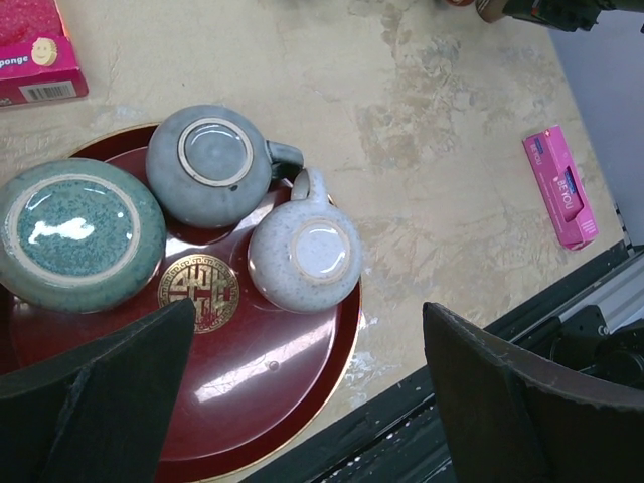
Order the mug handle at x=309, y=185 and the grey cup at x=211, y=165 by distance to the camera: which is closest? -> the grey cup
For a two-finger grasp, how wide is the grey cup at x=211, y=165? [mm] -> ~91 millimeters
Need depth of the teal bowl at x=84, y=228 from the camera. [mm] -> ~246 millimeters
